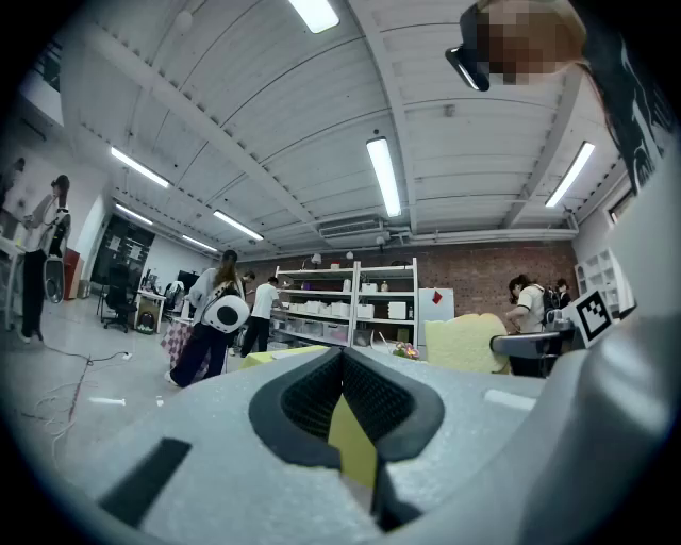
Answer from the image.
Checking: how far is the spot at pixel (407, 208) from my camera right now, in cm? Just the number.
242

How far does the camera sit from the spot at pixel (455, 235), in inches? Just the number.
101

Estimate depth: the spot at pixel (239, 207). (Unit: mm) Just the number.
3020

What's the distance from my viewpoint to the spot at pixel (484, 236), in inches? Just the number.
95

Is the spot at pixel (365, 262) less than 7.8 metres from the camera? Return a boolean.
true

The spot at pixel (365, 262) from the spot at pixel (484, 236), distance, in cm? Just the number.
252

